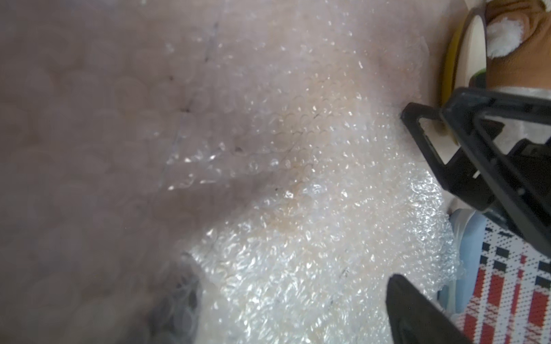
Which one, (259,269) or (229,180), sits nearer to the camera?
(229,180)

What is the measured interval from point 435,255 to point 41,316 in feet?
1.356

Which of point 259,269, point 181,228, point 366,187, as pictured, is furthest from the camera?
point 366,187

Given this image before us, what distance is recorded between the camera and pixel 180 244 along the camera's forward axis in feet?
0.313

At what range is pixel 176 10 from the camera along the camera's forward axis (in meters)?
0.078

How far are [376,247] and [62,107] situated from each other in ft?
0.731

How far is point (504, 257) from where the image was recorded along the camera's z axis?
0.486 meters

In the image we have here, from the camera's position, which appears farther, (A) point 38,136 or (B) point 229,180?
(B) point 229,180

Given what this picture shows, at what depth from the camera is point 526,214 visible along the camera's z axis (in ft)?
0.307

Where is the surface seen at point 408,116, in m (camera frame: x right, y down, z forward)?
(0.118, -0.046, 0.193)

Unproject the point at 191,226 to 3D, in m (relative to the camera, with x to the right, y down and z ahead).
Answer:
(-0.033, 0.020, 0.097)

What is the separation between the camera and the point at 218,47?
8.9 cm

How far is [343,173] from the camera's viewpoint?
156 mm

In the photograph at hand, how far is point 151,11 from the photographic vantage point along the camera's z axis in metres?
0.075

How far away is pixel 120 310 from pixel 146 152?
0.172ft

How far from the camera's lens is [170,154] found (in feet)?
0.284

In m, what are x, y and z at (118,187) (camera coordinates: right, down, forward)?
(-0.050, 0.004, 0.079)

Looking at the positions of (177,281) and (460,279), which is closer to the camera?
(177,281)

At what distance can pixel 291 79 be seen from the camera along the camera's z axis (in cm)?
11.4

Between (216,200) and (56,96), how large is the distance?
58 mm

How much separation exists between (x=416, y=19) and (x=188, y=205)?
229 mm

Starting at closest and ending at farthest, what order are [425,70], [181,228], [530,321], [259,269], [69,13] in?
1. [69,13]
2. [181,228]
3. [259,269]
4. [425,70]
5. [530,321]

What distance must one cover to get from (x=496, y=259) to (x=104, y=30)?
2.412 feet
